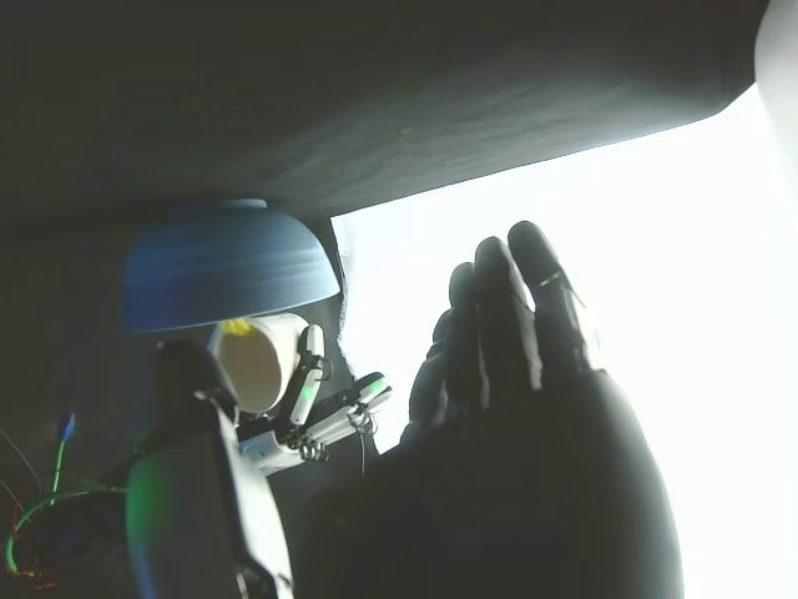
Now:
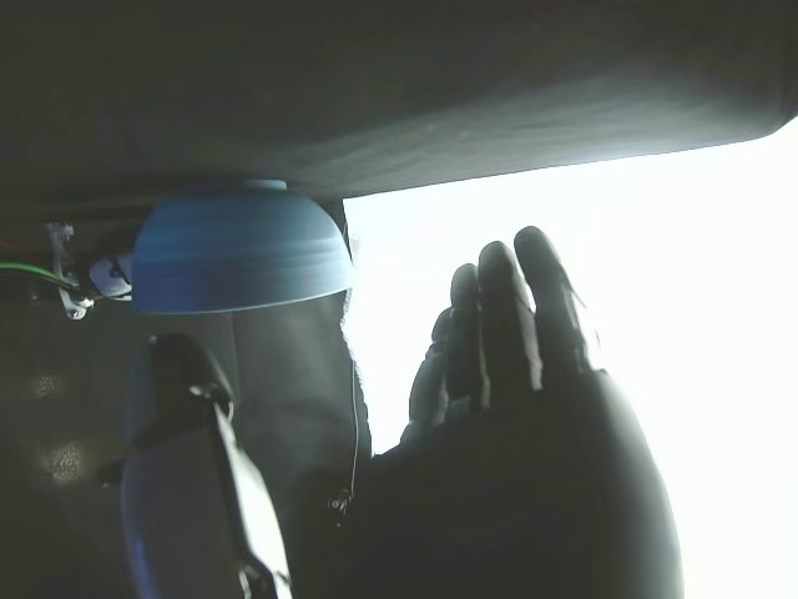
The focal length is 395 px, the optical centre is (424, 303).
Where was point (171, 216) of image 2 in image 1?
[157, 238]
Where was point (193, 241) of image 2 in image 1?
[178, 259]
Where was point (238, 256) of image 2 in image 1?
[221, 270]
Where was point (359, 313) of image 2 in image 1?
[356, 327]
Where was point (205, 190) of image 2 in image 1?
[188, 211]
